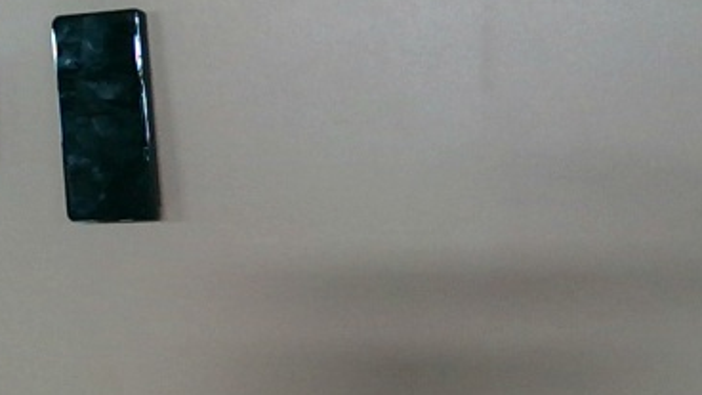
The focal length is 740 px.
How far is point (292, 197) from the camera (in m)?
0.549
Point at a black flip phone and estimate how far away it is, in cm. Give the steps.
Pixel: (111, 184)
Endpoints: (98, 13), (114, 221)
Apparent size = √((114 - 98)² + (221 - 13)²) = 209 px
Real size ≈ 15.6 cm
Depth = focal length × real size / apparent size = 740 × 15.6 / 209 = 55.2 cm
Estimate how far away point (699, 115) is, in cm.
50.2
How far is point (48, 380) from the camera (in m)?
0.594
